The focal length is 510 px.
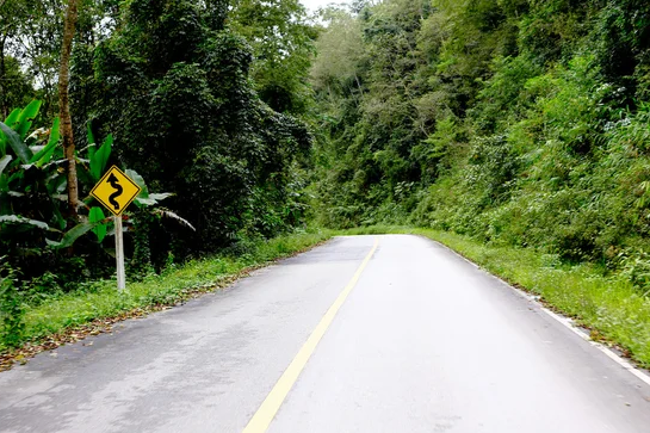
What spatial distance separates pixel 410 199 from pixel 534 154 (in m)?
24.7

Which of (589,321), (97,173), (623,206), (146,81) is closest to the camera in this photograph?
(589,321)

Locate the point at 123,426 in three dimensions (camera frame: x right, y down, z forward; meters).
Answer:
(-1.42, 1.48, 3.63)

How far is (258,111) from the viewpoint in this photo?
16099 mm

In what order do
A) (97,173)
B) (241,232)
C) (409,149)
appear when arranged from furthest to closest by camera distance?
(409,149) → (241,232) → (97,173)

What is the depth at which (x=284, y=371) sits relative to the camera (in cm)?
479

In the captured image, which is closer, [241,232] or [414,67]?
[241,232]

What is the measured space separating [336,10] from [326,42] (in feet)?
38.5

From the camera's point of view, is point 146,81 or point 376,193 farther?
point 376,193

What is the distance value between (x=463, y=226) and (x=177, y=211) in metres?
14.5

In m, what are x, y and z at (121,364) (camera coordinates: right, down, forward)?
(-2.07, 1.50, 5.23)

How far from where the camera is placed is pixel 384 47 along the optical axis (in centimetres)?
4402

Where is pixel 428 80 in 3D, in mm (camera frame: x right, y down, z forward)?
(7824, -10259, 38749)

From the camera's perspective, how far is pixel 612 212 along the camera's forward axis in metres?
10.2

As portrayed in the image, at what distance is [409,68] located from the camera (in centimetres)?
4346

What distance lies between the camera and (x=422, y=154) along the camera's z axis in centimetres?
3963

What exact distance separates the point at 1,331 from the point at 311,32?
2124cm

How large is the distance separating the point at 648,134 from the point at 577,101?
556 centimetres

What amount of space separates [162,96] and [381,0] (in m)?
49.1

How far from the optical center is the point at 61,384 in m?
4.63

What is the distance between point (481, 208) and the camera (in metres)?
23.5

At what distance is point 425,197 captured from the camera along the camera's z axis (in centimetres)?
3833

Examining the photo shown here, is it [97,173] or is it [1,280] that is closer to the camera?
[1,280]
